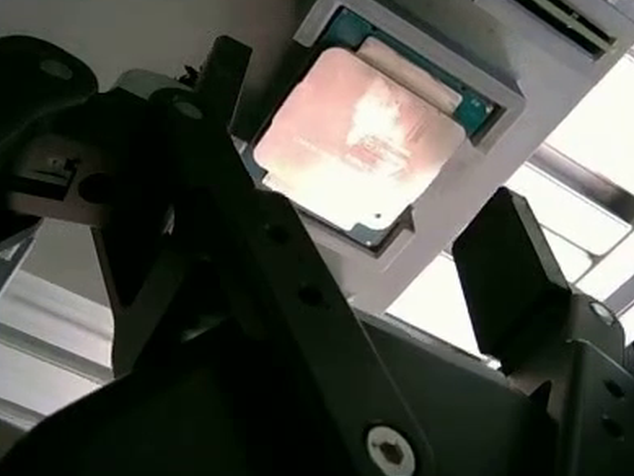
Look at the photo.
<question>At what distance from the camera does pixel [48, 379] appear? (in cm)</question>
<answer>The camera is 25.0 cm from pixel [48, 379].</answer>
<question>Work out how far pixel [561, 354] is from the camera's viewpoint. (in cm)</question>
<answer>Around 10.1 cm.</answer>
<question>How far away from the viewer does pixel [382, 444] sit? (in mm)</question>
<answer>Estimated at 66 mm.</answer>
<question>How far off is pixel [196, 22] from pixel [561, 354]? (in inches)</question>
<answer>Somewhere around 4.5 in.</answer>
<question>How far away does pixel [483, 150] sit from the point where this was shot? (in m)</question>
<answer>Its depth is about 0.162 m.</answer>
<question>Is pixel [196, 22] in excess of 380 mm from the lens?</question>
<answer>No</answer>
